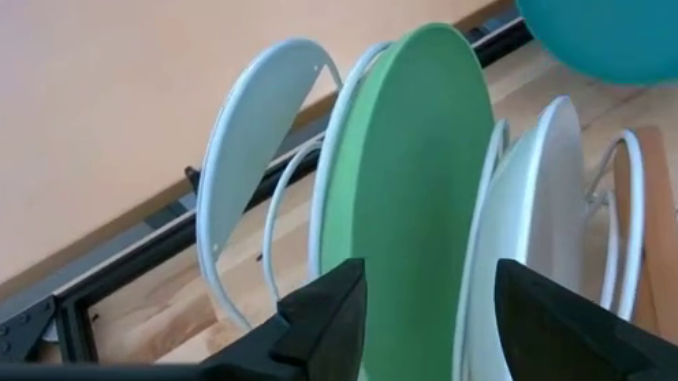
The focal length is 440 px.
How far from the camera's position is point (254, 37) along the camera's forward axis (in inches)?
26.89

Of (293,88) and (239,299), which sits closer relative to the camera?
(293,88)

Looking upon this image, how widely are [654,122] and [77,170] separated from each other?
2.259 ft

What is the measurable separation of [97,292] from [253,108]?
33.5cm

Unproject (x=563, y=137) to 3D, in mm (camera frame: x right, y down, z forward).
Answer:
(129, -31, 243)

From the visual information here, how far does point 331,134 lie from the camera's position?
19.3 cm

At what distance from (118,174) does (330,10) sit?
379mm

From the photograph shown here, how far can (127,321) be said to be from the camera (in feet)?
1.48

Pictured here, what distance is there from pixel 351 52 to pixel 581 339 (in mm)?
588

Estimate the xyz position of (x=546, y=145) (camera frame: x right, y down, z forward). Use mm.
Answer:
(99, -22, 205)

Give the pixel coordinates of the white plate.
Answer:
(558, 198)

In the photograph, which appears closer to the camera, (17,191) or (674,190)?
(674,190)

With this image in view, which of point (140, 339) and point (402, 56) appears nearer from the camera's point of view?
point (402, 56)

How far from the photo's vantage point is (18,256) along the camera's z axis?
1.771 feet

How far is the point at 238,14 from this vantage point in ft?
2.39

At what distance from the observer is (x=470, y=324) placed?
200 mm

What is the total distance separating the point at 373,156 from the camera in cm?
20.4

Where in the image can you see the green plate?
(401, 212)

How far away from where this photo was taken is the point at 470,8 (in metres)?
0.61
